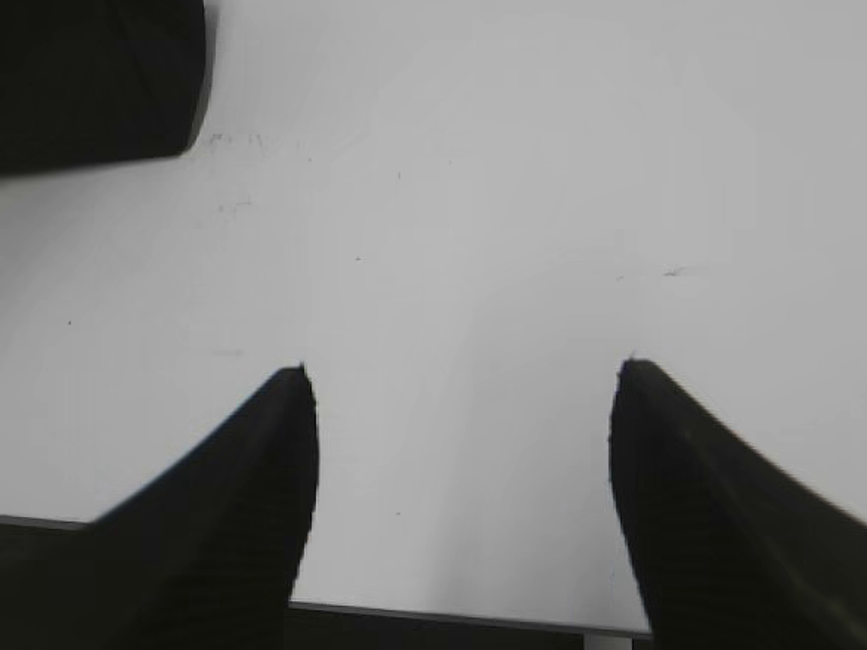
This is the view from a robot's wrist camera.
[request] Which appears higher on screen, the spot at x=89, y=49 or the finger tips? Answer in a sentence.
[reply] In the camera image, the spot at x=89, y=49 appears higher than the finger tips.
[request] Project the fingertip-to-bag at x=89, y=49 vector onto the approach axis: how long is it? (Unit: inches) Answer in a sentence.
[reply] Only counting the approach direction, the bag at x=89, y=49 is forward of the fingertip plane by 12.1 inches.
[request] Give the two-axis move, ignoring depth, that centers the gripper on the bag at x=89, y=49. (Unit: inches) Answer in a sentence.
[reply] To aim the arm at the bag at x=89, y=49, jog it 7.7 inches to the left and 0.8 inches up.
